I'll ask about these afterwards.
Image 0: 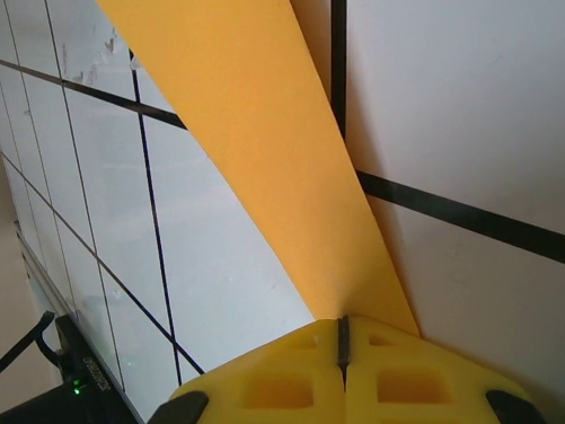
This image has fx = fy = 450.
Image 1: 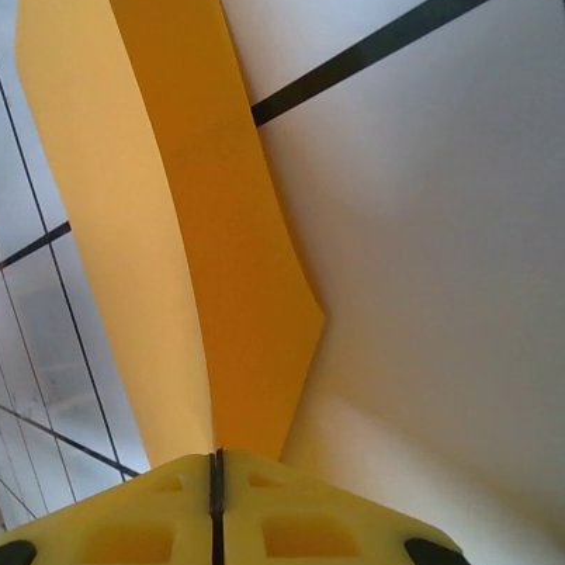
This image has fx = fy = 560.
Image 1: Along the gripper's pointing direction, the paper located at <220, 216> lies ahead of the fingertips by 3.1 centimeters.
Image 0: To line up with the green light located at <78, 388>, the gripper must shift left.
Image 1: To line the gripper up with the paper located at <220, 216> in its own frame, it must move 3.6 centimeters up.
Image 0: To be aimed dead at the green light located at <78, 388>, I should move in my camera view down.
